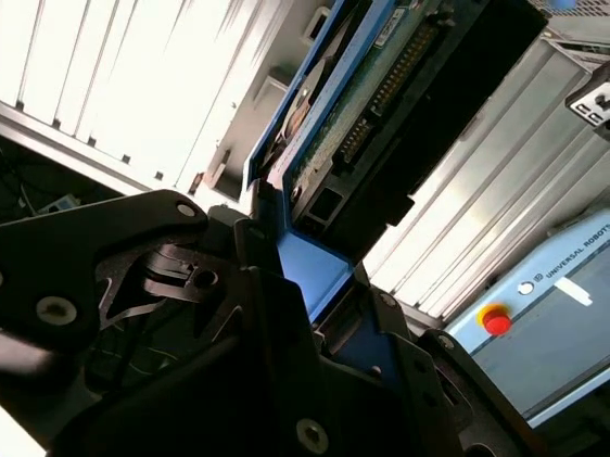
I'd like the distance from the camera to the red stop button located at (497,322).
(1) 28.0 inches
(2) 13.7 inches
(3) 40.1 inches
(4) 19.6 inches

4

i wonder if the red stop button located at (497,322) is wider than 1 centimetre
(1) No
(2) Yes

2

